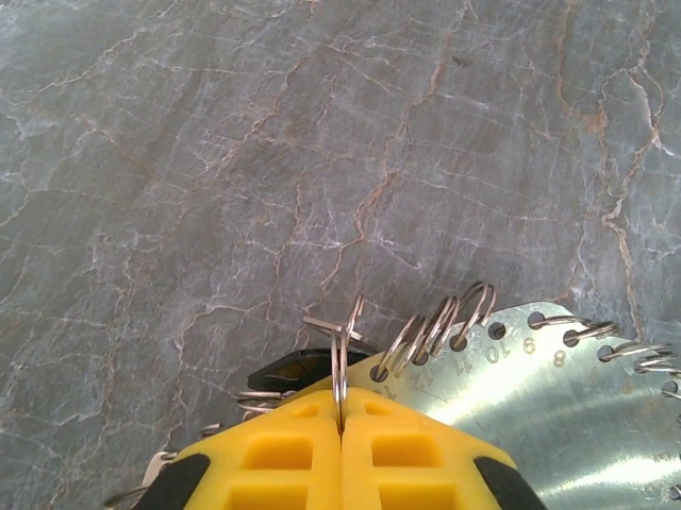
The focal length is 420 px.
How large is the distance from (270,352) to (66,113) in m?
0.123

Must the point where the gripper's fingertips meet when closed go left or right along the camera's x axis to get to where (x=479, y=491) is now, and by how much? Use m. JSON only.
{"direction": "right", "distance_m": 0.018}

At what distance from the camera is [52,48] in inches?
6.72

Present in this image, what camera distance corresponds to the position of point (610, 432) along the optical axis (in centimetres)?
12.3

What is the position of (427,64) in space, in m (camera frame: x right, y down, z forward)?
(0.040, -0.084, 0.182)

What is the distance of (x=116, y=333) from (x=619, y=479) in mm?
162

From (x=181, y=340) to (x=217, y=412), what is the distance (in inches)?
1.04

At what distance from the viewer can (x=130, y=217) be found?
151mm

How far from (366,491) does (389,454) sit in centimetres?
1.8

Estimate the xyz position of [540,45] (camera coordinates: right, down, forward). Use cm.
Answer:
(9.4, -9.7, 19.1)

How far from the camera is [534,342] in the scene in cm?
12.7

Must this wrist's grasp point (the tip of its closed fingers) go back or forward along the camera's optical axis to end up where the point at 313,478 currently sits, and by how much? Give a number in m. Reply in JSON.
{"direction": "back", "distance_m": 0.035}

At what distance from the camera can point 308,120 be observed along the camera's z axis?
16.9 centimetres

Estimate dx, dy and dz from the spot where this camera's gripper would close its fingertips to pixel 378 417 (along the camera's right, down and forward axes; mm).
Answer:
(7, -5, -16)

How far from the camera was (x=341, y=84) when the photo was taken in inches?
6.92

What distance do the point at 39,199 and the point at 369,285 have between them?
0.123m

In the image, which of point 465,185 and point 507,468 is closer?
point 507,468

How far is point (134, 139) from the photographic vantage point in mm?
160

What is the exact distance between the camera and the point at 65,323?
0.138 metres

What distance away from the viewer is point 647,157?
0.176m

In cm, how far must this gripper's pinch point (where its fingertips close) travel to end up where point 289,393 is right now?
3.9

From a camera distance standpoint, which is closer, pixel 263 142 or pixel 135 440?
pixel 135 440

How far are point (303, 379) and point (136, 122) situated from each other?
0.118 meters

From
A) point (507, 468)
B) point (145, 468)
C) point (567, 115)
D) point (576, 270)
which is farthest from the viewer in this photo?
point (567, 115)

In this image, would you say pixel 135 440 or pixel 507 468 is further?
pixel 135 440

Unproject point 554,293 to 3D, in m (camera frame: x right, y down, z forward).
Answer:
(0.081, 0.014, 0.154)

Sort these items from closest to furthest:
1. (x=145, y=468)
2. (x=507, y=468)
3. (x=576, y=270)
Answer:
1. (x=507, y=468)
2. (x=145, y=468)
3. (x=576, y=270)
